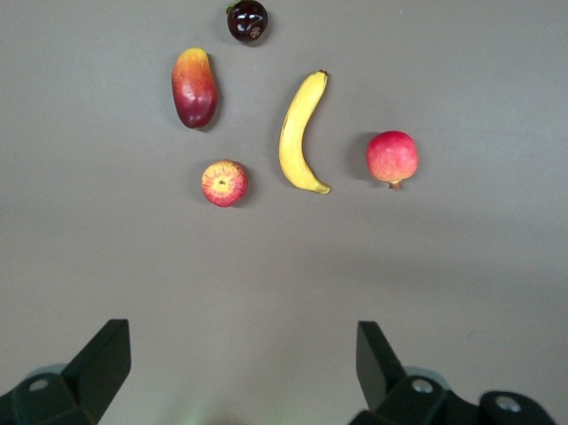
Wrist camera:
**Question:** how far left or right do the fingers have to go to be in line with the small streaked apple at (225,181)
Options: right: 5.3 cm | left: 5.3 cm
**Answer:** left: 5.3 cm

**Question:** how much further forward from the fingertips to the small streaked apple at (225,181)
Options: 42.6 cm | 26.5 cm
**Answer:** 42.6 cm

**Question:** To line the tool tip up with the small streaked apple at (225,181), do you move up or down in the image?
Options: down | up
**Answer:** up

